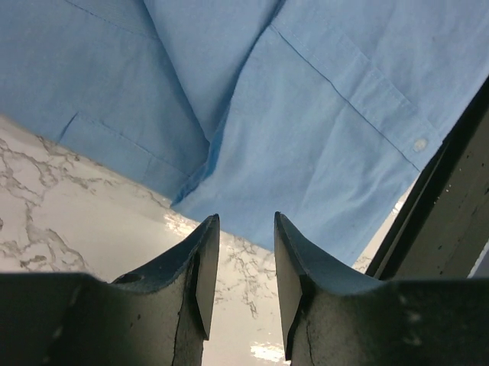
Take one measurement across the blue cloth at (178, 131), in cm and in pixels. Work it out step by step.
Physical size ≈ 28.1 cm
Opposite edges: (33, 131), (448, 131)
Size in pixels = 448 - 33 = 415 px
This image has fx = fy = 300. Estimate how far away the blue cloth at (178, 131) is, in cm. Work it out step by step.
Depth = focal length × physical size / size in pixels = 300 × 28.1 / 415 = 20.3 cm
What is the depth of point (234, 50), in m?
0.173
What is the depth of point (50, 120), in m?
0.154
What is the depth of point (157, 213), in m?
0.201
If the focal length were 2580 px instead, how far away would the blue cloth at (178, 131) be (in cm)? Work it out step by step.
Depth = focal length × physical size / size in pixels = 2580 × 28.1 / 415 = 174.7 cm
